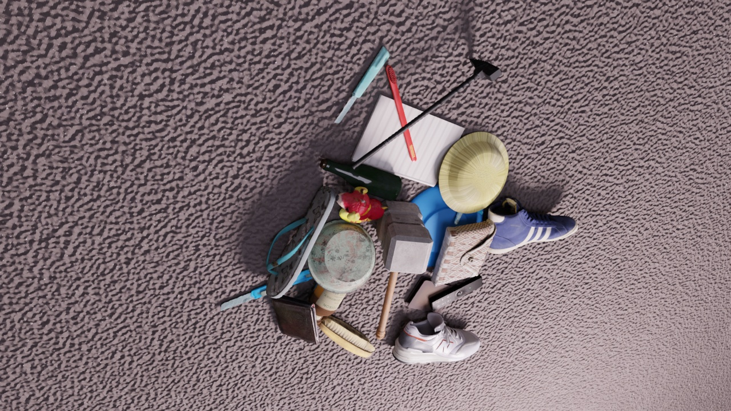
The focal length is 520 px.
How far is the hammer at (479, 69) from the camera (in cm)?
100.4
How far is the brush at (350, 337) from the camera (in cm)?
125.0
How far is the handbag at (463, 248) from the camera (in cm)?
122.1
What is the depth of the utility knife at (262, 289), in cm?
113.7
